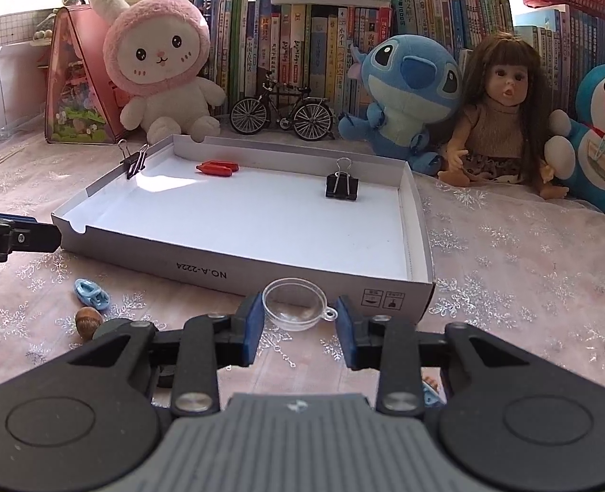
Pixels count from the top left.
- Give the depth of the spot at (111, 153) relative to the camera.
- about 456 millimeters
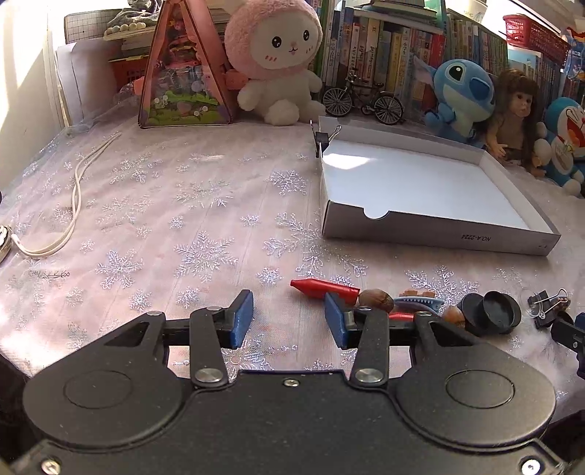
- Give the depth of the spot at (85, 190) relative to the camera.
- about 258 millimeters
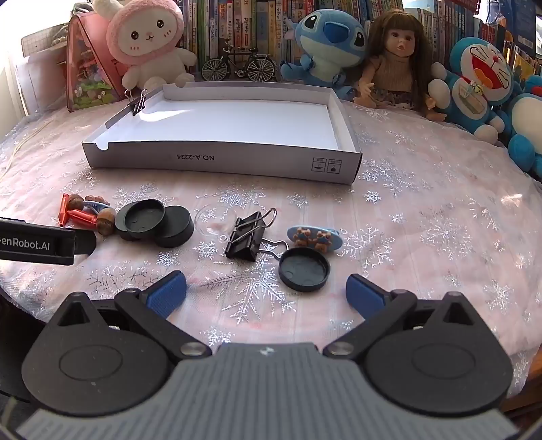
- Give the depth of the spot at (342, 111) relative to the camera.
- about 306 millimeters
